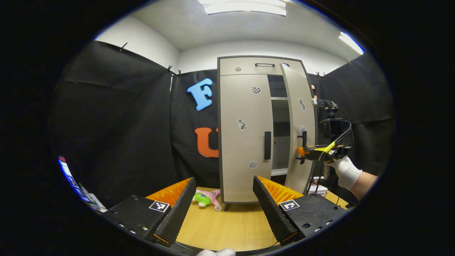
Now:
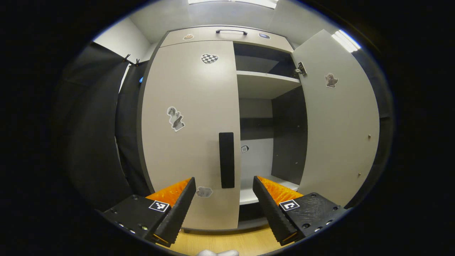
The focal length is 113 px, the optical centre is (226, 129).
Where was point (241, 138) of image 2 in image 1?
[274, 136]
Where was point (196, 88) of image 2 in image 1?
[251, 109]
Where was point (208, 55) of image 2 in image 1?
[255, 87]
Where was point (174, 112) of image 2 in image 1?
[241, 121]
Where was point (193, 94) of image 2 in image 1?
[250, 112]
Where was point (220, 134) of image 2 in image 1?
[265, 132]
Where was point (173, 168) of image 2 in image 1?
[238, 151]
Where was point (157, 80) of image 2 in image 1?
[227, 102]
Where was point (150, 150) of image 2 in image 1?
[226, 141]
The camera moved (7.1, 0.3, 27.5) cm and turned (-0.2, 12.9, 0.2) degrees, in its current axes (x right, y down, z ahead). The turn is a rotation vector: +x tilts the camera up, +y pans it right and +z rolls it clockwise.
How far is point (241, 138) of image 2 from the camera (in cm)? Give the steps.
Same point in image 1: (274, 136)
Lens distortion: small
With the camera's turn undone = (274, 136) rotated by (0.2, -12.9, -0.2) degrees = (246, 135)
Parallax in x = 246 − 241 = 5 px, too small to triangulate
Depth ≈ 56.9 cm
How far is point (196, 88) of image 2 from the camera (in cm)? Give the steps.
Same point in image 1: (251, 109)
Lens distortion: too large to triangulate
Depth ≈ 25.1 cm
